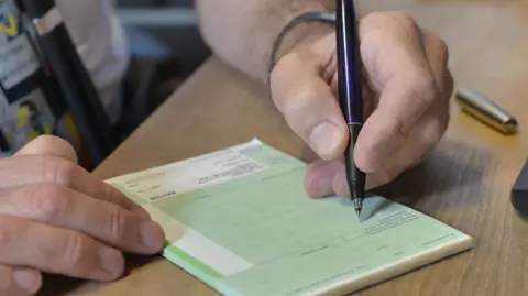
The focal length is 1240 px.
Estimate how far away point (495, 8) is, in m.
0.838
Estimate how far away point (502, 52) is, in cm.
73.1
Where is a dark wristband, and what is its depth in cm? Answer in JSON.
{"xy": [294, 24], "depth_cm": 64.5}
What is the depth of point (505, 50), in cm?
73.7
